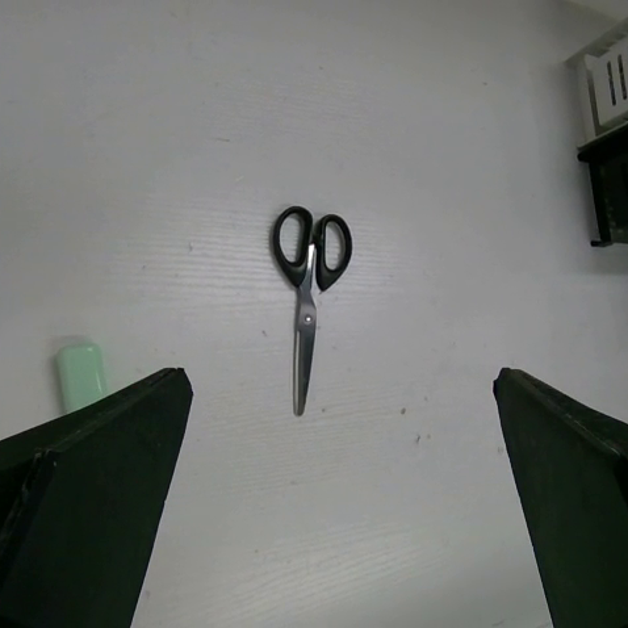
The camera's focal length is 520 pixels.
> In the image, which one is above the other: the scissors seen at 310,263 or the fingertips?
The scissors seen at 310,263 appears above the fingertips in the image.
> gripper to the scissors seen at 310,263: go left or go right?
The answer is left.
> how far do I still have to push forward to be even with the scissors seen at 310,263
Something like 20.2 centimetres.
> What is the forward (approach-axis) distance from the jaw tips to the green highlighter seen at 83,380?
It's 8.8 centimetres.
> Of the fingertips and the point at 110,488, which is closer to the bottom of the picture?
The point at 110,488 is closer to the bottom edge than the fingertips.
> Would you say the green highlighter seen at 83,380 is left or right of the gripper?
Left!
